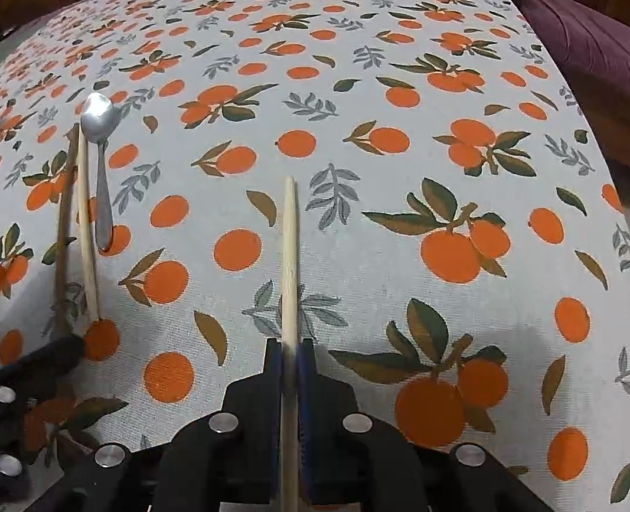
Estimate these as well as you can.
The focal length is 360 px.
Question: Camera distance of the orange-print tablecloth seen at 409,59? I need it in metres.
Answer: around 0.235 metres

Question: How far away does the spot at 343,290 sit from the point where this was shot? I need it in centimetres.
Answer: around 14.3 centimetres

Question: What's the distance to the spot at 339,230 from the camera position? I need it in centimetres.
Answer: around 15.8 centimetres

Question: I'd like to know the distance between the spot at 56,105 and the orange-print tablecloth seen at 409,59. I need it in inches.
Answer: around 12.3 inches

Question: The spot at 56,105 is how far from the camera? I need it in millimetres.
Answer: around 257 millimetres

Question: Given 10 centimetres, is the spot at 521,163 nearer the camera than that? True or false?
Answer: false

